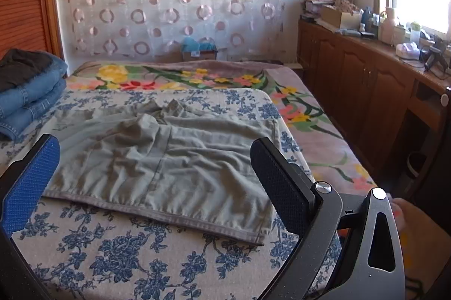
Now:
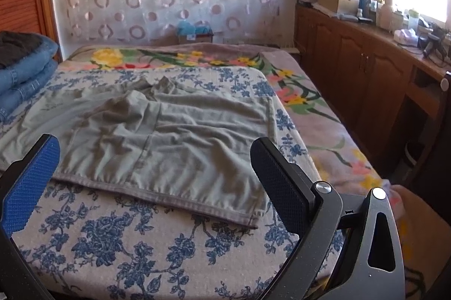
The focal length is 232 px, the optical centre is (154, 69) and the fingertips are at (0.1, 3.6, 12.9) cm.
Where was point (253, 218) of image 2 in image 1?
[260, 236]
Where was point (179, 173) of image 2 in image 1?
[191, 195]
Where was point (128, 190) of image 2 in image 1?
[143, 212]
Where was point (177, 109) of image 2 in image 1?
[187, 132]
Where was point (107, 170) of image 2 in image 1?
[121, 192]
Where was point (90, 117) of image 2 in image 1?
[102, 140]
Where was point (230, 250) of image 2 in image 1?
[239, 266]
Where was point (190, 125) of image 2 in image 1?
[200, 148]
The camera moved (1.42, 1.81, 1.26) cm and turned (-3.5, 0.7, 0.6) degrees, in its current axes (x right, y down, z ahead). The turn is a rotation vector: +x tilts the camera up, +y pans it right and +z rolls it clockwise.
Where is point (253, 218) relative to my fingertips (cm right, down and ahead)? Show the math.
Match in image 1: (260, 236)
Lens distortion: too large to triangulate
Depth by eye ≈ 17.3 cm
Right of the camera ≈ 9.4 cm
Down from the camera ≈ 14.2 cm
From the fingertips = (right, down, depth) - fingertips = (9.4, 14.2, 17.3) - (0.1, 3.6, 12.9) = (9.3, 10.6, 4.4) cm
Is that point where the fingertips would close? no
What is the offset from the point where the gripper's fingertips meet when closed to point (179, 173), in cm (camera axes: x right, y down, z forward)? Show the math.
Match in image 1: (191, 195)
Lens distortion: too large to triangulate
Depth by eye ≈ 25.2 cm
Right of the camera ≈ 2.9 cm
Down from the camera ≈ 12.2 cm
From the fingertips = (right, down, depth) - fingertips = (2.9, 12.2, 25.2) - (0.1, 3.6, 12.9) = (2.8, 8.6, 12.3) cm
Is that point where the fingertips would close? no
